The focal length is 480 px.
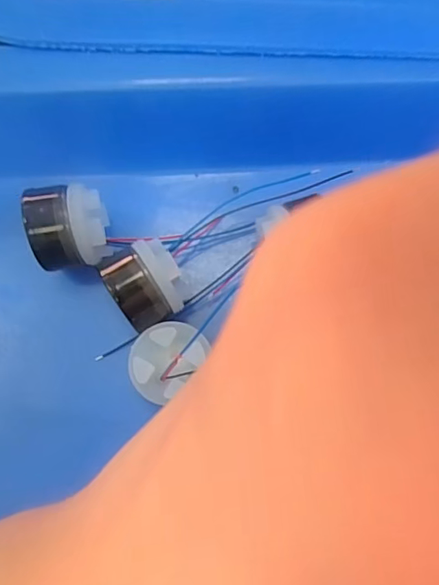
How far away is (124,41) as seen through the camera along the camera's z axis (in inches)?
5.06

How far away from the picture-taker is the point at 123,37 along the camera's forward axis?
12.8 centimetres

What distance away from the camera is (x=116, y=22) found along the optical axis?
0.128 meters

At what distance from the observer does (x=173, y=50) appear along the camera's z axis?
129 millimetres

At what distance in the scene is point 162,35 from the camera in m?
0.128
